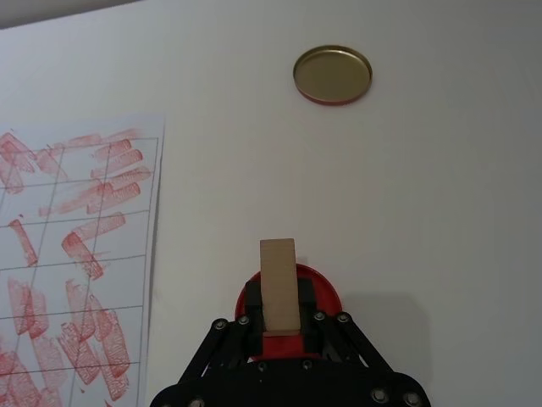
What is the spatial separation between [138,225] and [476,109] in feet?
0.89

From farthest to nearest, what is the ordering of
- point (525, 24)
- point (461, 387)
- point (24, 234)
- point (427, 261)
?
point (525, 24) → point (24, 234) → point (427, 261) → point (461, 387)

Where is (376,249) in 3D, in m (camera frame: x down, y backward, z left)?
(0.030, -0.220, -0.070)

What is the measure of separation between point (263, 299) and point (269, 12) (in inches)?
10.70

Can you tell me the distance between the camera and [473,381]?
185mm

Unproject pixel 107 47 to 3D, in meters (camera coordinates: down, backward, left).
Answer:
(-0.145, -0.306, 0.150)

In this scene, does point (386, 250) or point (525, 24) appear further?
point (525, 24)

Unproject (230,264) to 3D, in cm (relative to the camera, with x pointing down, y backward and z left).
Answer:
(4.0, -22.1, 2.6)

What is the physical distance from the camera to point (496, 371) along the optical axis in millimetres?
187

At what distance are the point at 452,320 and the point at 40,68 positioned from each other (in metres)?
0.39

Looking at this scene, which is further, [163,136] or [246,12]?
[246,12]

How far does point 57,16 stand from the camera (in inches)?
13.25

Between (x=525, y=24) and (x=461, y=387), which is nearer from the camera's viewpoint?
(x=461, y=387)

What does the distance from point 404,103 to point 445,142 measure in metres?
0.04

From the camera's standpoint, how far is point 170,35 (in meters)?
0.31

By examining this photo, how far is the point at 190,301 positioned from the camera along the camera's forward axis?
8.38 inches

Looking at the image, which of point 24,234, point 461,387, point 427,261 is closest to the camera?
point 461,387

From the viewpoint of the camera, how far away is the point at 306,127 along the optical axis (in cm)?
26.0

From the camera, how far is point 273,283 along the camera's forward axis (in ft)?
0.53

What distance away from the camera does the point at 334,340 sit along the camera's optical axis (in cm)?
13.8

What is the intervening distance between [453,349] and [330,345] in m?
0.10

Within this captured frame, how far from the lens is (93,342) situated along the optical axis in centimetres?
20.6

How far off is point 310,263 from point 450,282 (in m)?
0.09
